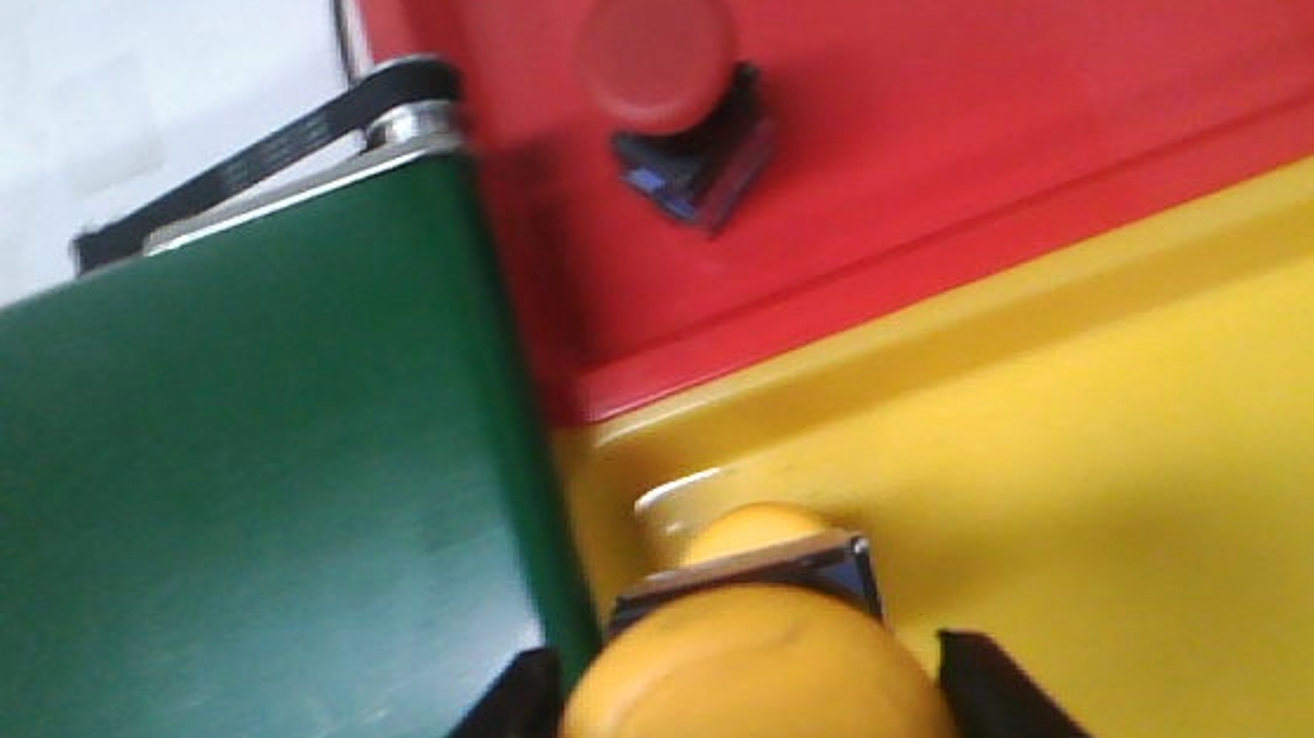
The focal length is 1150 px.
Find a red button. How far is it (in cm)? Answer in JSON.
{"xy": [659, 34], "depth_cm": 27.3}
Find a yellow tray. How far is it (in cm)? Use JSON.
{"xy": [1185, 454], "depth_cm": 31.7}
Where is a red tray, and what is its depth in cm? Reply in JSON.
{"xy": [1018, 66], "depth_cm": 34.0}
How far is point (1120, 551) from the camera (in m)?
0.31
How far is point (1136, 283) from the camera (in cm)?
30.8
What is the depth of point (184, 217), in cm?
29.8
